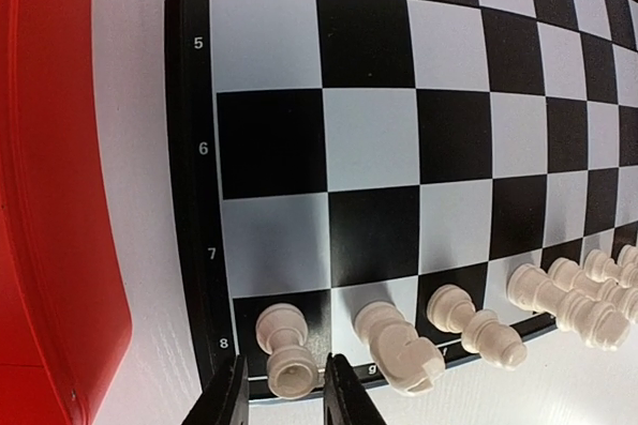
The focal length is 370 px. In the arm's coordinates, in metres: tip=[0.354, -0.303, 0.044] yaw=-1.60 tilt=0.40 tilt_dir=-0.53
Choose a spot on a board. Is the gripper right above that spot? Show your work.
Board: pixel (403, 111)
Spot straight below the gripper: (283, 374)
Offset right in the picture ~ 0.043 m
Offset up in the picture ~ 0.074 m
Picture right, in the arm's axes = (cos(yaw), sin(yaw)) = (cos(-1.60), sin(-1.60)) = (-0.029, -1.000)
Picture up, in the arm's axes = (-sin(yaw), cos(yaw)) = (1.000, -0.029)
Move = offset right * picture right + offset up * picture up = 0.043 * (-0.029, -1.000) + 0.074 * (1.000, -0.029) = (0.073, -0.045) m
New position = tip + move = (0.354, -0.303) + (0.073, -0.045) = (0.427, -0.348) m
Distance to move = sqrt(0.073**2 + (-0.045)**2) = 0.086 m
Lined up (within 0.02 m)? 0.086 >= 0.02, so no
